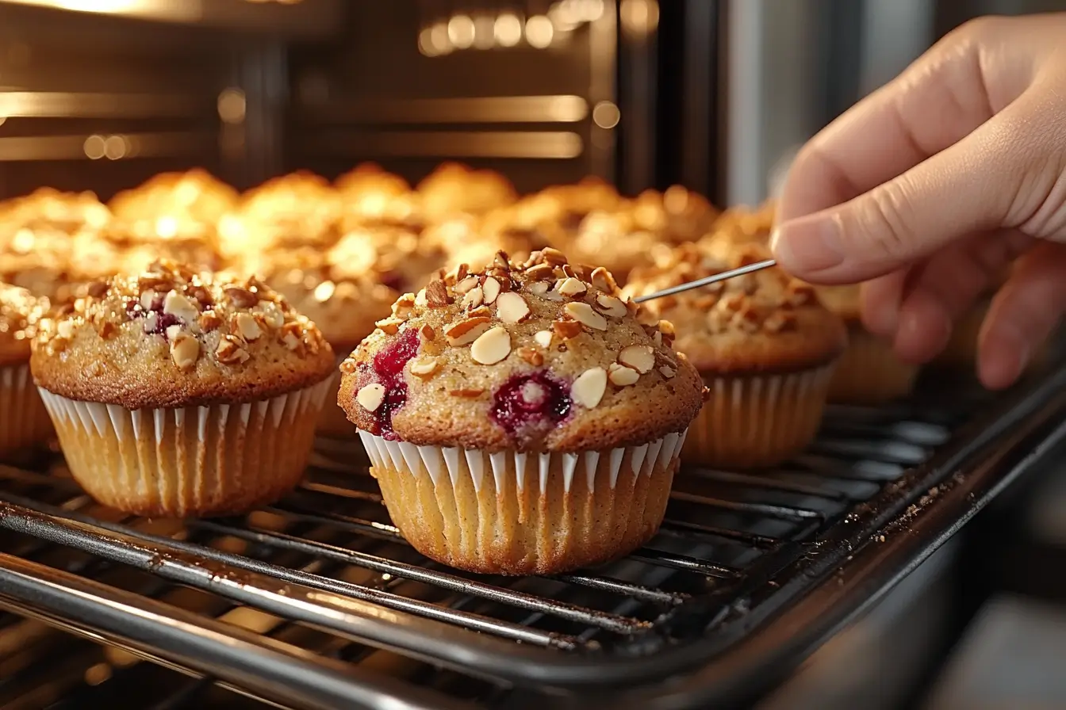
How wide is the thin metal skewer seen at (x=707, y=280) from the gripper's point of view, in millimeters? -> 2 mm.
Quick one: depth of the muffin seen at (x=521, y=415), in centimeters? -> 31.2 cm.
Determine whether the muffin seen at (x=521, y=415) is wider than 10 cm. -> No.
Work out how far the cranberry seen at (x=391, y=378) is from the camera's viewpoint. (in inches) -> 12.8 in.
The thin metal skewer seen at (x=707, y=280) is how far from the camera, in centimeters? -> 37.1 cm.
